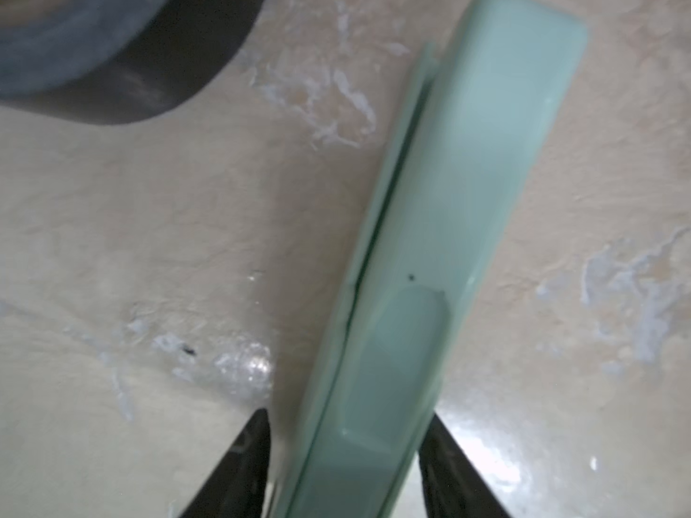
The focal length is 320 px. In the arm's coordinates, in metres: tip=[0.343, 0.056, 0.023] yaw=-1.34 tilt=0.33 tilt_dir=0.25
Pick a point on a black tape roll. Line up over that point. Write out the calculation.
Black tape roll: pixel (132, 46)
Where the gripper would land: (351, 407)
Offset right in the picture ≈ -0.043 m
Offset up in the picture ≈ 0.090 m
Picture right, in the arm's axes = (cos(yaw), sin(yaw)) = (cos(-1.34), sin(-1.34)) = (0.229, -0.973)
Picture up, in the arm's axes = (-sin(yaw), cos(yaw)) = (0.973, 0.229)
Move = offset right × picture right + offset up × picture up = -0.043 × (0.229, -0.973) + 0.090 × (0.973, 0.229) = (0.078, 0.062) m
Goal = tip + move = (0.343, 0.056) + (0.078, 0.062) = (0.421, 0.118) m
Length of the move = √(0.078² + 0.062²) = 0.100 m
Lined up already (within 0.02 m)? 0.100 ≥ 0.02, so no
